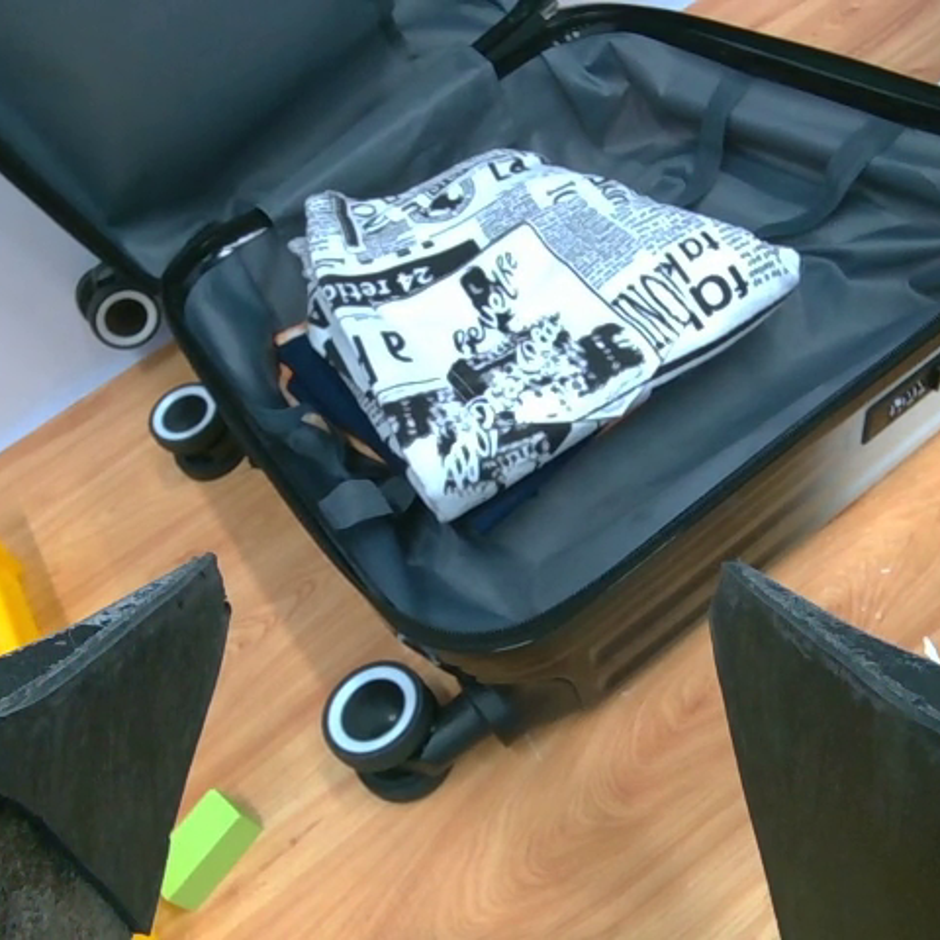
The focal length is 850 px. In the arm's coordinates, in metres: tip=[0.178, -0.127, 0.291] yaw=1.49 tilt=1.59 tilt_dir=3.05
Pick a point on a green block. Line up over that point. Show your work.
Green block: at (214, 846)
Going straight down, the gripper lands at: (666, 931)
Offset right in the image ≈ -0.209 m
Offset up in the image ≈ 0.044 m
Image right, in the arm's axes = (cos(yaw), sin(yaw)) = (cos(1.49), sin(1.49)) = (0.081, 0.997)
Image up, in the arm's axes = (-sin(yaw), cos(yaw)) = (-0.997, 0.081)
Move = offset right × image right + offset up × image up = -0.209 × (0.081, 0.997) + 0.044 × (-0.997, 0.081) = (-0.061, -0.205) m
Target = tip + move = (0.178, -0.127) + (-0.061, -0.205) = (0.117, -0.332) m
Distance to move = √((-0.061)² + (-0.205)²) = 0.214 m
Lined up already (within 0.02 m)? 0.214 ≥ 0.02, so no
